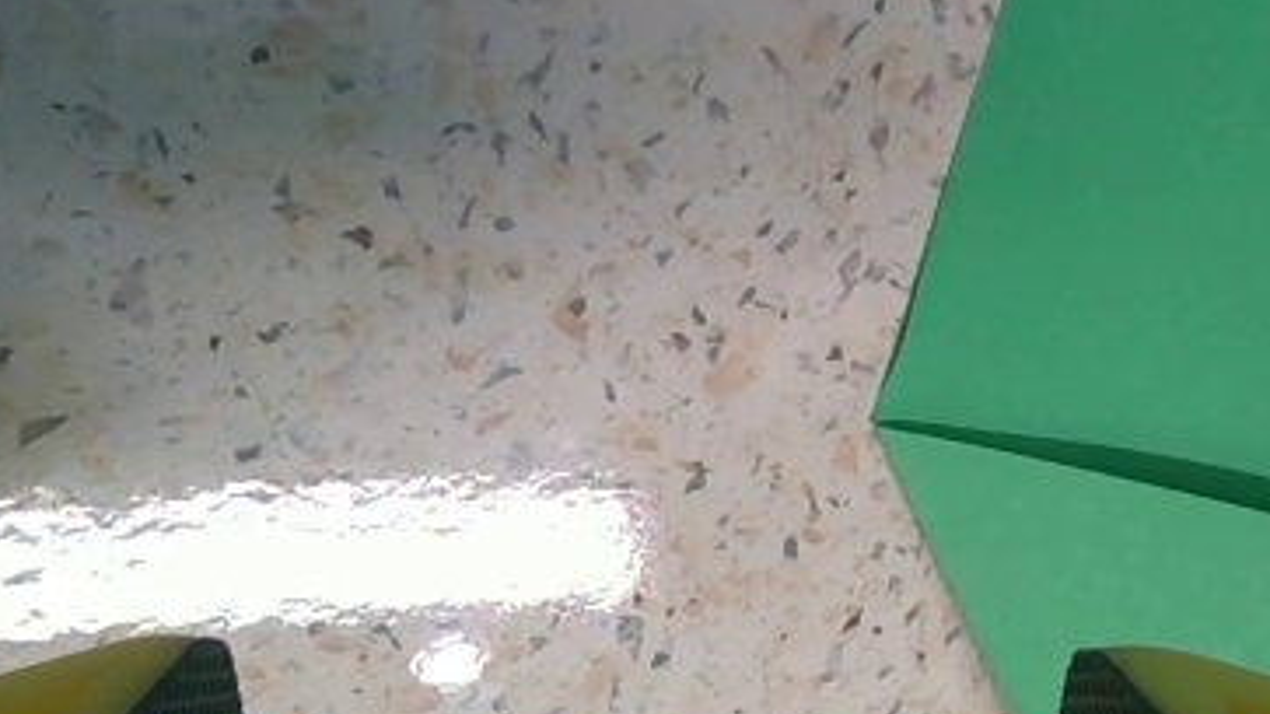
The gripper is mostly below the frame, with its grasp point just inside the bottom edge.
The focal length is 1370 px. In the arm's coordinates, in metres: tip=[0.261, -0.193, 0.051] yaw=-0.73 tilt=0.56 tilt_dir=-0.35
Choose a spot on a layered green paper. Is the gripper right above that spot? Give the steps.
Layered green paper: at (1240, 250)
Spot straight below the gripper: (427, 462)
Error right in the image ≈ 0.100 m
Error up in the image ≈ 0.009 m
Image right, in the arm's axes = (cos(yaw), sin(yaw)) = (cos(-0.73), sin(-0.73)) = (0.745, -0.667)
Image up, in the arm's axes = (-sin(yaw), cos(yaw)) = (0.667, 0.745)
Move = error right · image right + error up · image up = 0.100 · (0.745, -0.667) + 0.009 · (0.667, 0.745) = (0.081, -0.060) m
Goal = tip + move = (0.261, -0.193) + (0.081, -0.060) = (0.342, -0.253) m
Length of the move = √(0.081² + (-0.060)²) = 0.101 m
Lined up (within 0.02 m)? 0.101 ≥ 0.02, so no
